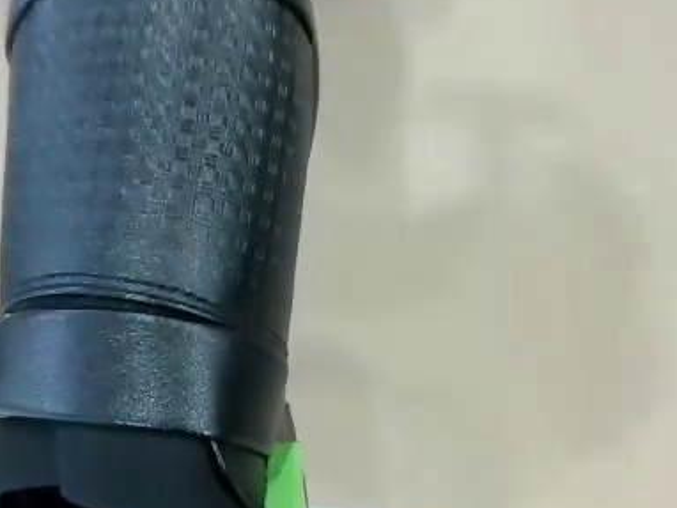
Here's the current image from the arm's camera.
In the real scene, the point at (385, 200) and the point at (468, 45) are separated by 105 mm, point to point.
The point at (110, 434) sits 107 mm from the camera.
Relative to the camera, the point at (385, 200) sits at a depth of 383 mm.
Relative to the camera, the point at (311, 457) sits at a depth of 420 mm.
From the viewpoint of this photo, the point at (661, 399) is 373 mm away.
